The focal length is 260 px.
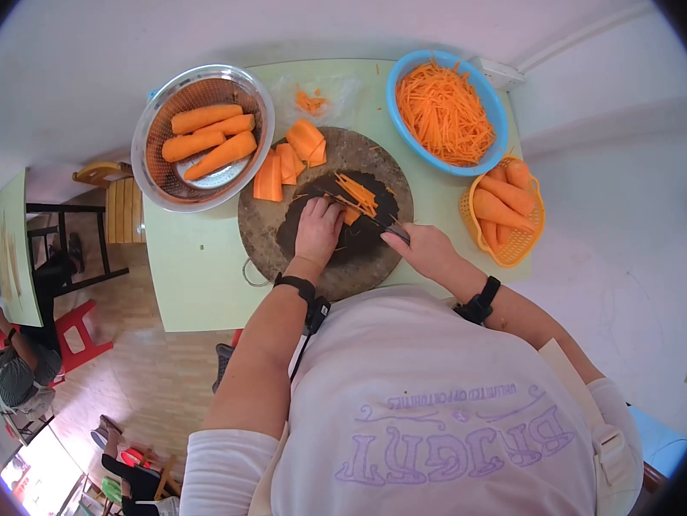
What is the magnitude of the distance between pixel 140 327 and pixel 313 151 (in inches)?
56.22

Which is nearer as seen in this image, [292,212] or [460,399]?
[460,399]

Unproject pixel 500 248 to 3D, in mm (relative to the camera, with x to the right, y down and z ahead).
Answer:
(388, -21, 568)

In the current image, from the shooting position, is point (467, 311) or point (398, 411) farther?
point (467, 311)

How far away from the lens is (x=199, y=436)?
0.166 m

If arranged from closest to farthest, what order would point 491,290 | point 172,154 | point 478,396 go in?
point 478,396
point 491,290
point 172,154

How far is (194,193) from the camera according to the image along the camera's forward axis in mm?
465

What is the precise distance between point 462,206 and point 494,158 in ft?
0.435

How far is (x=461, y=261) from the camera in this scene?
1.213ft

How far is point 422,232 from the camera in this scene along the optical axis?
1.325ft

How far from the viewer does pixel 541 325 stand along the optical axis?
28.4 centimetres

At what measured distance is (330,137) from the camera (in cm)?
47.7

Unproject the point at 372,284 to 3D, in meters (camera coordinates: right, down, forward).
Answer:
(0.057, 0.053, 0.523)

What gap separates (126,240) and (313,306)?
972mm

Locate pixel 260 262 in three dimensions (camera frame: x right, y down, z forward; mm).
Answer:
(-159, 9, 488)

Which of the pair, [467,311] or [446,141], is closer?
[467,311]

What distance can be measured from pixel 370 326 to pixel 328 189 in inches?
10.75

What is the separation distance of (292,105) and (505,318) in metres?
0.523

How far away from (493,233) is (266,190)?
0.512 m

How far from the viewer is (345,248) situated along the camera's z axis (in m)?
0.506

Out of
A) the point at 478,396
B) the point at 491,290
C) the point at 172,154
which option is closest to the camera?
the point at 478,396

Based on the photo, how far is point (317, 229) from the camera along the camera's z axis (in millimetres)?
435

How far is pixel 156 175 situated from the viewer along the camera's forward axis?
409 mm
